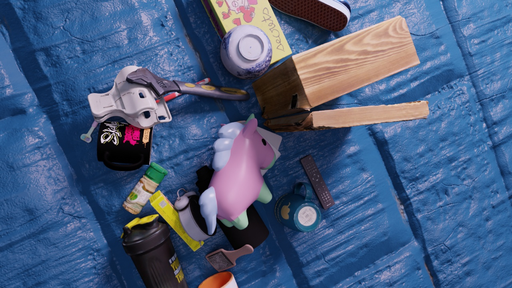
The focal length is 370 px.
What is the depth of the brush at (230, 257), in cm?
78.3
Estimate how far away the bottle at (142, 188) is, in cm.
77.3
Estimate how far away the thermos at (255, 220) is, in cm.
79.4
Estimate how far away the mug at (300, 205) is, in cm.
82.5
